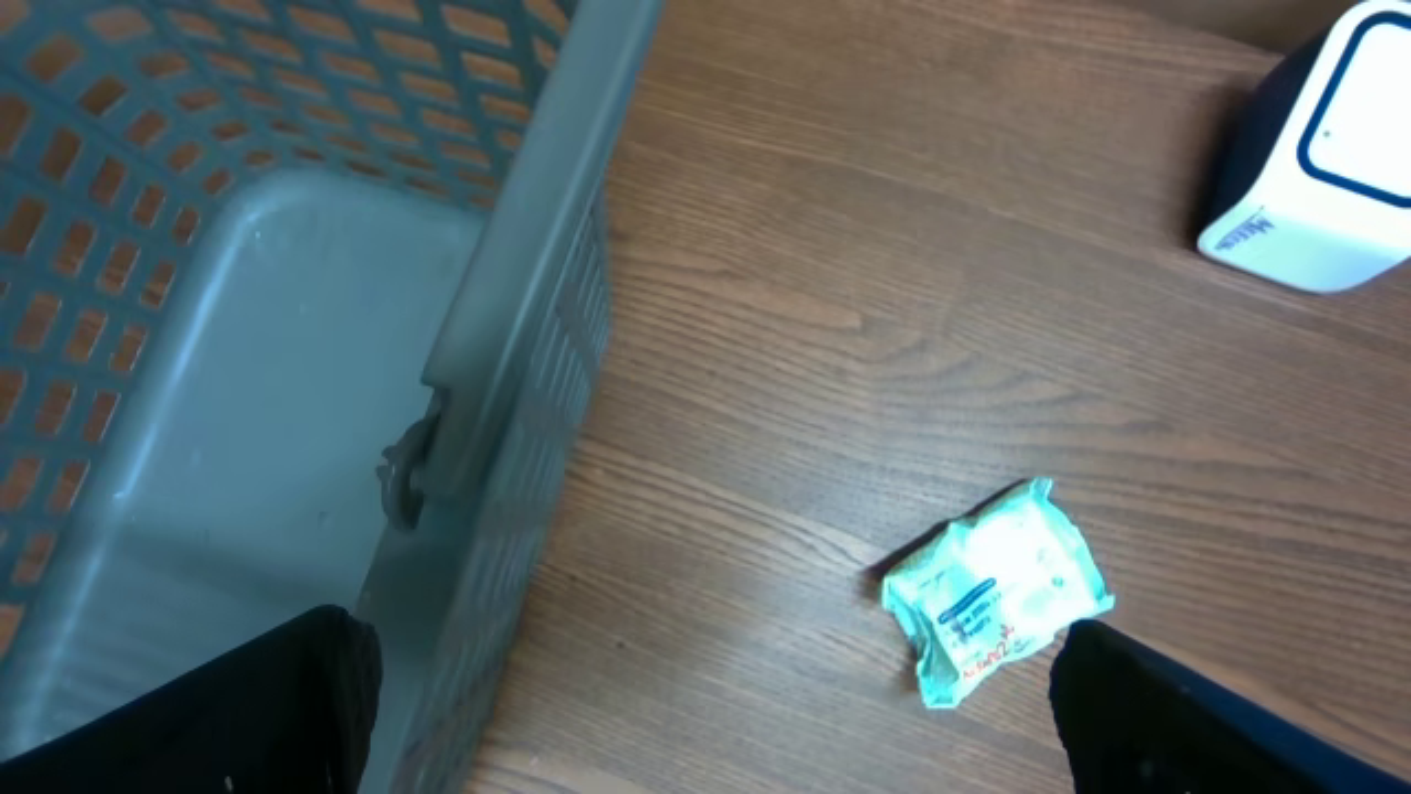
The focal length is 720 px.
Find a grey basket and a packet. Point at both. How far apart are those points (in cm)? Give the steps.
Grey basket: pixel (287, 245), depth ≈ 40.0 cm
Packet: pixel (997, 583), depth ≈ 36.7 cm
Gap across the image ≈ 42.6 cm
Depth gap = 40.0 − 36.7 = 3.3 cm
Straight-line distance = √(gap across the image² + depth gap²) = √(42.6² + 3.3²) = 42.7 cm
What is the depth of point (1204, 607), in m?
0.39
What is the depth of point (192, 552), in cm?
37.2
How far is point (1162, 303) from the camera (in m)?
0.42
